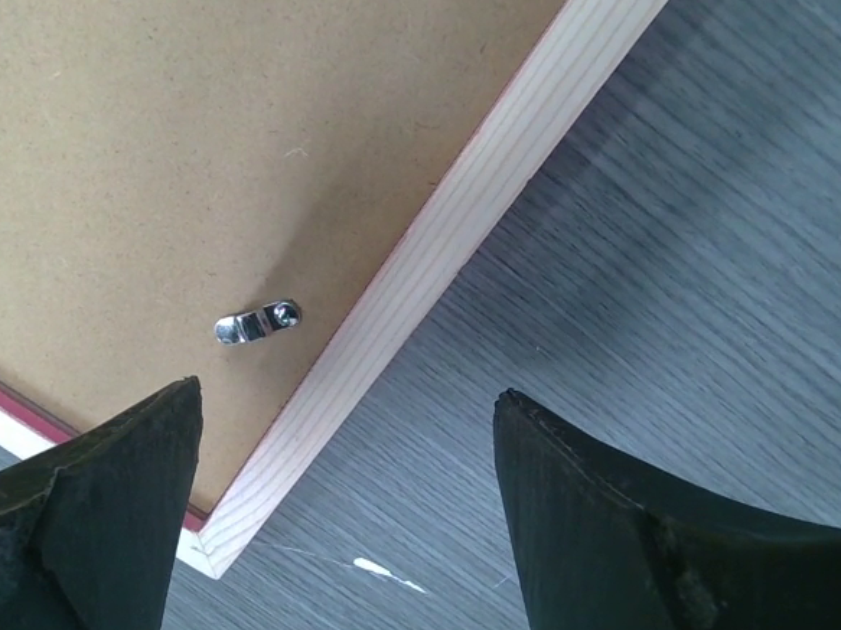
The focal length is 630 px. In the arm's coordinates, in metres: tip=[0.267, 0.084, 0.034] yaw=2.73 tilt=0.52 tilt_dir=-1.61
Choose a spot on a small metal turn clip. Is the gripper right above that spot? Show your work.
Small metal turn clip: at (258, 323)
Going straight down, the gripper lands at: (345, 388)
Offset right in the image ~ -0.024 m
Offset up in the image ~ 0.012 m
Image right, in the arm's axes = (cos(yaw), sin(yaw)) = (cos(2.73), sin(2.73)) = (-0.916, 0.400)
Image up, in the arm's axes = (-sin(yaw), cos(yaw)) = (-0.400, -0.916)
Move = offset right * image right + offset up * image up = -0.024 * (-0.916, 0.400) + 0.012 * (-0.400, -0.916) = (0.017, -0.021) m
New position = tip + move = (0.267, 0.084) + (0.017, -0.021) = (0.284, 0.063) m
Length of the move = sqrt(0.017**2 + (-0.021)**2) = 0.027 m
Lined up (within 0.02 m)? 0.027 >= 0.02, so no
